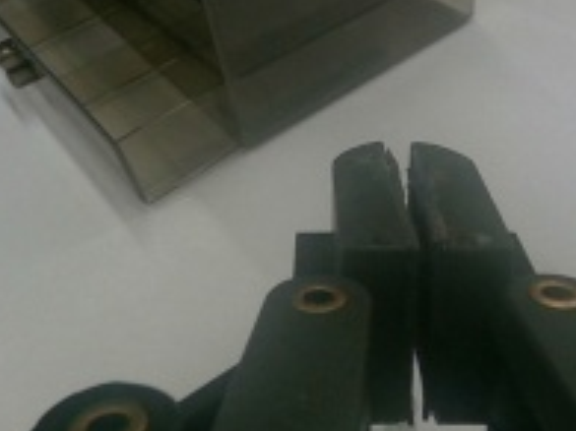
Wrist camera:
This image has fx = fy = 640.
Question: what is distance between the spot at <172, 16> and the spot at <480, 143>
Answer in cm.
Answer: 13 cm

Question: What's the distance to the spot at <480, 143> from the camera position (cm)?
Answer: 25 cm

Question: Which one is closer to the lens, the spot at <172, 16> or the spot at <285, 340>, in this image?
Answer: The spot at <285, 340>

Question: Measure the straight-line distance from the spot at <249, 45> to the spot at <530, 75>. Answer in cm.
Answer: 12 cm

